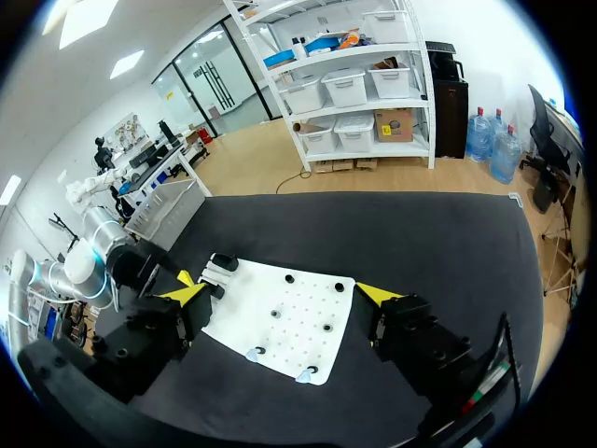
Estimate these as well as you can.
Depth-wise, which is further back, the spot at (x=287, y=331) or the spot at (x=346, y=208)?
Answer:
spot at (x=346, y=208)
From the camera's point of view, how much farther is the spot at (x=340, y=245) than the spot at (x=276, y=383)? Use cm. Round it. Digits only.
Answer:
12
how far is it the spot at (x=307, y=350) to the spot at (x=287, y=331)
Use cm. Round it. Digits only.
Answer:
4
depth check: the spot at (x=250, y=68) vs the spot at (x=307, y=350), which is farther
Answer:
spot at (x=250, y=68)
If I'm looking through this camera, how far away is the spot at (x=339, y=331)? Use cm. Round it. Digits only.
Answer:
22
